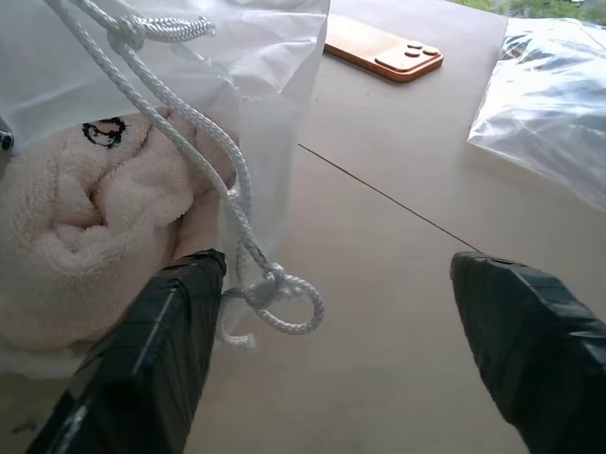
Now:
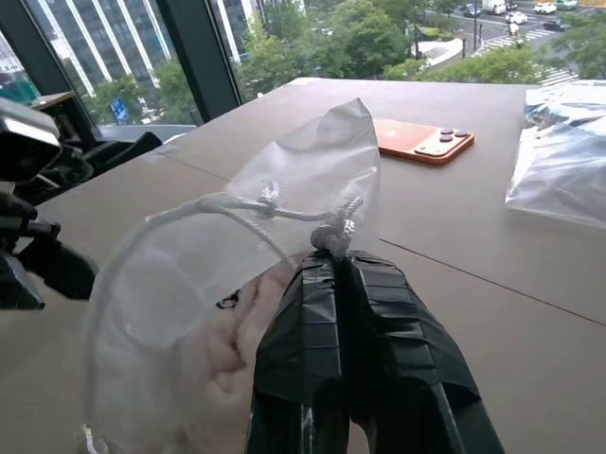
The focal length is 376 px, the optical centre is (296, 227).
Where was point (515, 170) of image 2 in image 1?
[484, 103]
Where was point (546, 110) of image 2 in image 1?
[529, 42]
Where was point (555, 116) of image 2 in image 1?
[536, 52]
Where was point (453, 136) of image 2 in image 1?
[420, 52]
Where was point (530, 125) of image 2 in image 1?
[507, 57]
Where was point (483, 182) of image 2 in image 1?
[445, 110]
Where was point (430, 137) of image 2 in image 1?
[395, 48]
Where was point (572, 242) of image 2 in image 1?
[531, 196]
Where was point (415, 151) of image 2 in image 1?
[375, 60]
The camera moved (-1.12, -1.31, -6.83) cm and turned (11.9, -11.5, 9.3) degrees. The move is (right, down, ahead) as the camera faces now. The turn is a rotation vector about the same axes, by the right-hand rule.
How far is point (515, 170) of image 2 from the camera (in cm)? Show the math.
Same point in image 1: (484, 103)
Lens distortion: small
Without the rotation = (484, 103) rotated by (-11.9, 11.5, -9.3) degrees = (556, 139)
Parallax in x = 556 - 515 = 41 px
Pixels from centre = 556 - 296 = 260 px
Depth = (focal length * move right - pixels from centre * move ahead) / parallax = (376 * (-1.12) - 260 * (-6.83)) / 41 = (-421.12 - (-1775.8)) / 41 = 1354.68 / 41 = 33.0 cm
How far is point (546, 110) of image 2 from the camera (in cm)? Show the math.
Same point in image 1: (529, 42)
Lens distortion: small
Without the rotation = (529, 42) rotated by (-11.9, 11.5, -9.3) degrees = (589, 70)
Parallax in x = 589 - 546 = 43 px
Pixels from centre = 589 - 296 = 293 px
Depth = (focal length * move right - pixels from centre * move ahead) / parallax = (376 * (-1.12) - 293 * (-6.83)) / 43 = (-421.12 - (-2001.19)) / 43 = 1580.07 / 43 = 36.7 cm
